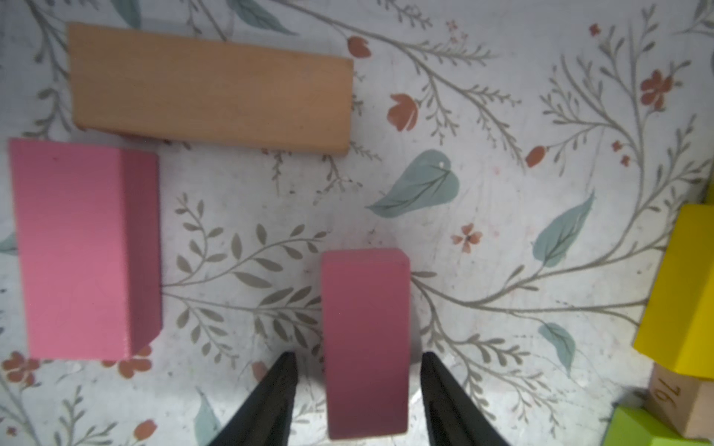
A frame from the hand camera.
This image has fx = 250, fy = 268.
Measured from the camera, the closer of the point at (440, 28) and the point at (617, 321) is the point at (440, 28).
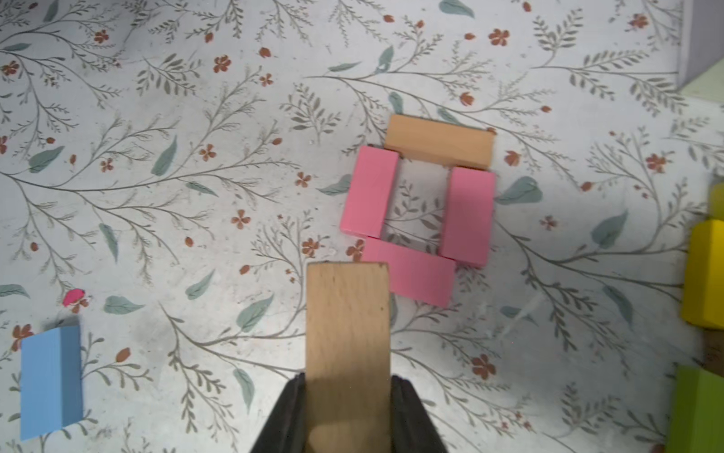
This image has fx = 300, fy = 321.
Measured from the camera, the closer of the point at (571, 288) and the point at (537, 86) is the point at (571, 288).
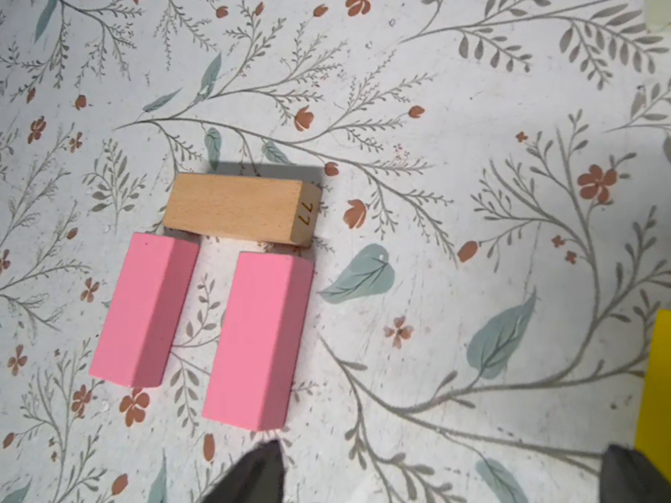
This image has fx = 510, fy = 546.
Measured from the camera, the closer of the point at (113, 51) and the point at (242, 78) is the point at (242, 78).
